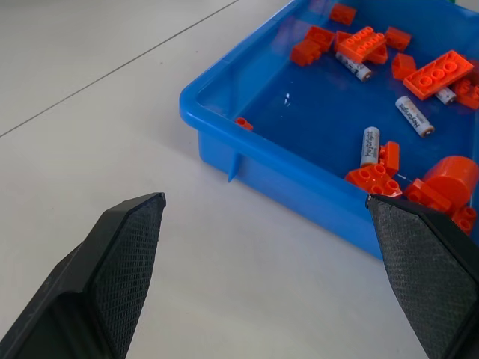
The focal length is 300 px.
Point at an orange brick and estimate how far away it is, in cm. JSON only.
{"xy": [451, 66], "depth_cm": 30.7}
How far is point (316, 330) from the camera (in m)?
0.17
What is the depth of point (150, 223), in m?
0.09
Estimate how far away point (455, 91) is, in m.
0.32
